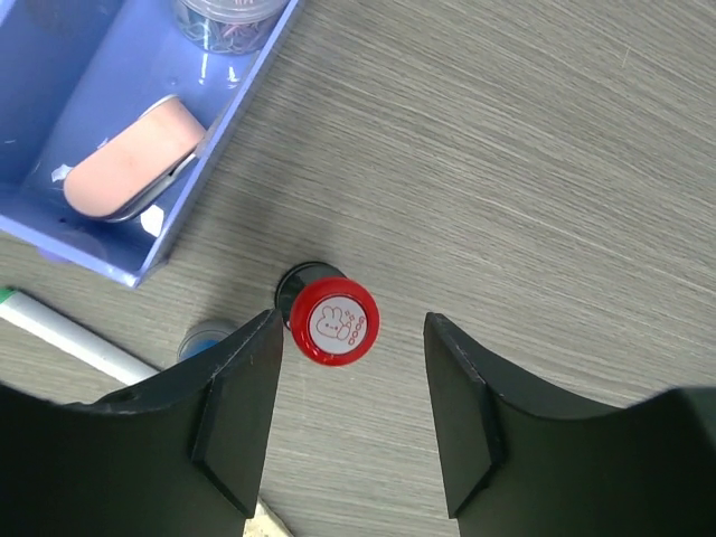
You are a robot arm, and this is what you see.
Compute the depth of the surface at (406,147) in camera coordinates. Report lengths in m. 0.249 m
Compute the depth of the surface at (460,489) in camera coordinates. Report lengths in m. 0.095 m
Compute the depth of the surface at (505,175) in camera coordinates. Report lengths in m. 0.266 m
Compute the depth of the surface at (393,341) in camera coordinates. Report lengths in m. 0.256 m
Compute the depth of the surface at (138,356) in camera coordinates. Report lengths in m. 0.222 m
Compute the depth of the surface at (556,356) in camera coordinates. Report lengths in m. 0.285 m
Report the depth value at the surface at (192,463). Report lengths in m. 0.070 m
